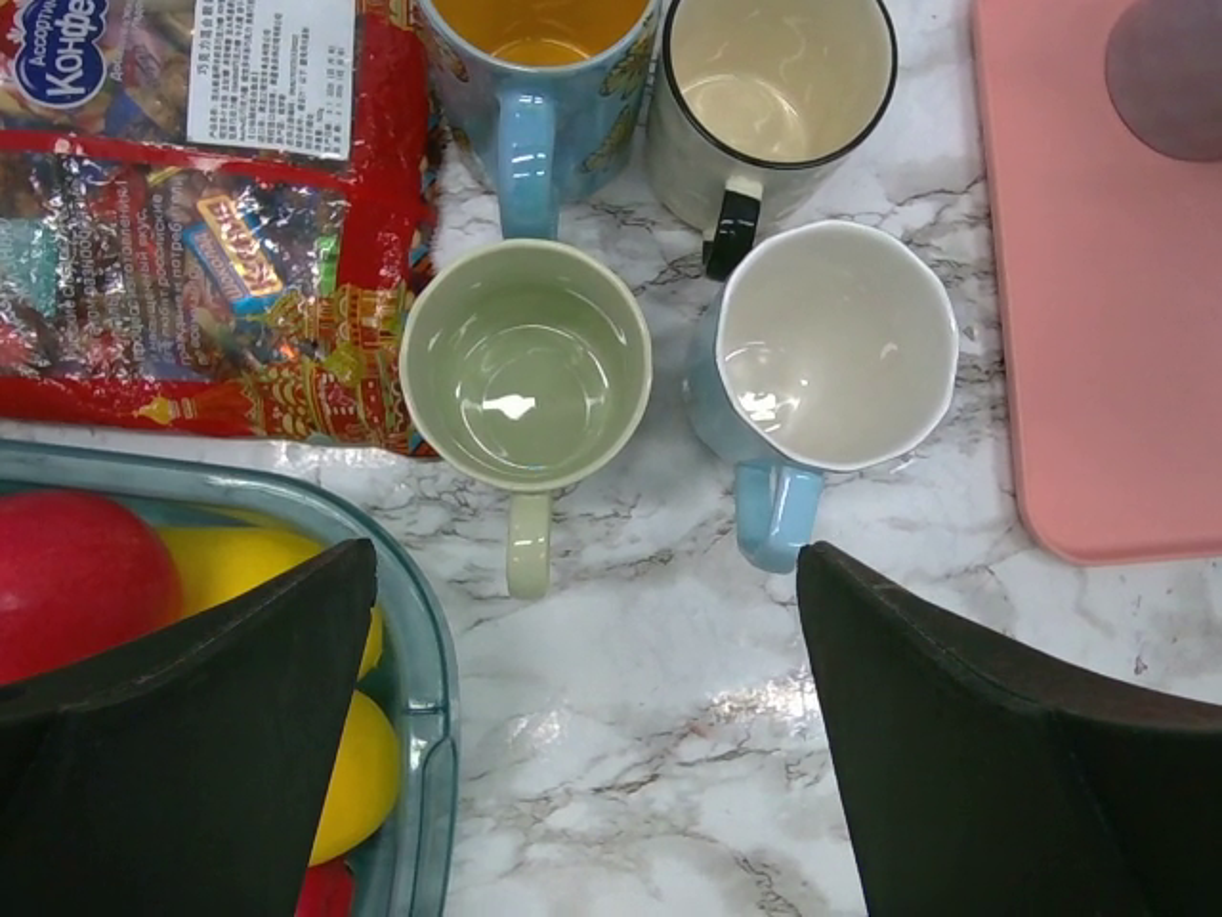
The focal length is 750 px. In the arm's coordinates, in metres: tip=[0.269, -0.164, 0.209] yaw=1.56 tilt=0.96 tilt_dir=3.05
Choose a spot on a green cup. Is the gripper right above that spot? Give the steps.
Green cup: pixel (524, 358)
Going straight down, the gripper lands at: (557, 544)
Offset right in the picture ≈ -0.015 m
Offset up in the picture ≈ 0.086 m
Picture right, in the arm's axes = (cos(yaw), sin(yaw)) = (cos(1.56), sin(1.56)) = (0.011, 1.000)
Picture up, in the arm's axes = (-sin(yaw), cos(yaw)) = (-1.000, 0.011)
Move = offset right * picture right + offset up * picture up = -0.015 * (0.011, 1.000) + 0.086 * (-1.000, 0.011) = (-0.086, -0.014) m
New position = tip + move = (0.269, -0.164) + (-0.086, -0.014) = (0.183, -0.178) m
Length of the move = sqrt((-0.086)^2 + (-0.014)^2) = 0.087 m
Lined up (within 0.02 m)? 0.087 >= 0.02, so no
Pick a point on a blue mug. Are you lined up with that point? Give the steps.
Blue mug: pixel (537, 77)
Going straight down, the gripper lands at: (557, 544)
Offset right in the picture ≈ -0.010 m
Offset up in the picture ≈ 0.151 m
Picture right, in the arm's axes = (cos(yaw), sin(yaw)) = (cos(1.56), sin(1.56)) = (0.011, 1.000)
Picture up, in the arm's axes = (-sin(yaw), cos(yaw)) = (-1.000, 0.011)
Move = offset right * picture right + offset up * picture up = -0.010 * (0.011, 1.000) + 0.151 * (-1.000, 0.011) = (-0.151, -0.008) m
New position = tip + move = (0.269, -0.164) + (-0.151, -0.008) = (0.118, -0.172) m
Length of the move = sqrt((-0.151)^2 + (-0.008)^2) = 0.151 m
Lined up (within 0.02 m)? 0.151 >= 0.02, so no
